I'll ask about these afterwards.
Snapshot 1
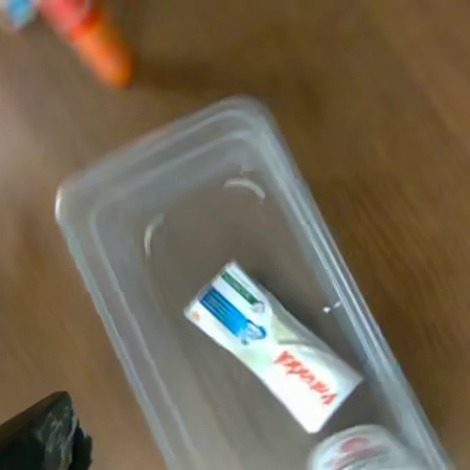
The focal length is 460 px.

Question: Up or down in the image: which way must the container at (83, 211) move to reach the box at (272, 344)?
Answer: down

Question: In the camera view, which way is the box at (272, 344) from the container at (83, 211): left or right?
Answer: right

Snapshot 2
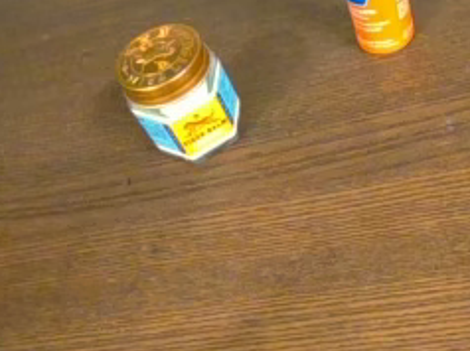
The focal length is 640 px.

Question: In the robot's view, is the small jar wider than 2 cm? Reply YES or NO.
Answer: YES

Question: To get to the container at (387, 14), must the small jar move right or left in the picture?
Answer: right

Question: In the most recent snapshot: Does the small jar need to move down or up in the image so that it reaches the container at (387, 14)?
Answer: up

